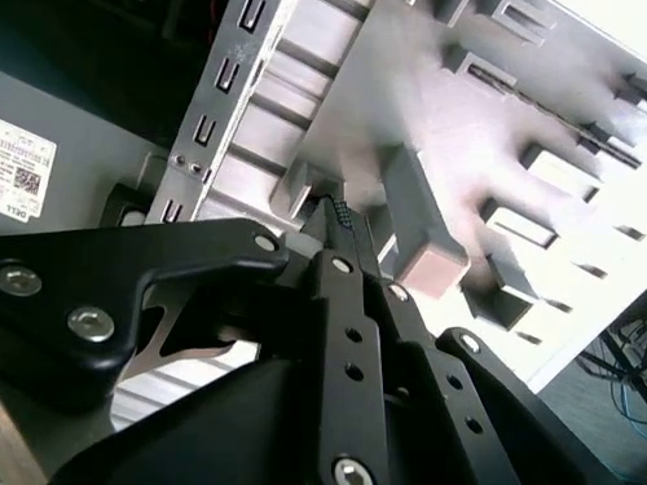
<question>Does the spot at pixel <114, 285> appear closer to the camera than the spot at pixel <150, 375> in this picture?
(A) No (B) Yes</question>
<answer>(B)</answer>
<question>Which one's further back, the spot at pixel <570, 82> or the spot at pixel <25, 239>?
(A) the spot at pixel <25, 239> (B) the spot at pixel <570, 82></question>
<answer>(B)</answer>
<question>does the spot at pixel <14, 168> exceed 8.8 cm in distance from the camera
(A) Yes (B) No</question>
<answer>(A)</answer>
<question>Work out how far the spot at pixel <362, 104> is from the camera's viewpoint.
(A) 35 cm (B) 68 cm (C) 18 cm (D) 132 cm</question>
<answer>(A)</answer>
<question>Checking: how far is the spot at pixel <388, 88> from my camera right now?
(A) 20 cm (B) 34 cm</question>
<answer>(B)</answer>
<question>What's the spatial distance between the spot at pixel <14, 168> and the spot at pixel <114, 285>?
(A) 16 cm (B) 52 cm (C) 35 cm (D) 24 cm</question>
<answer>(A)</answer>
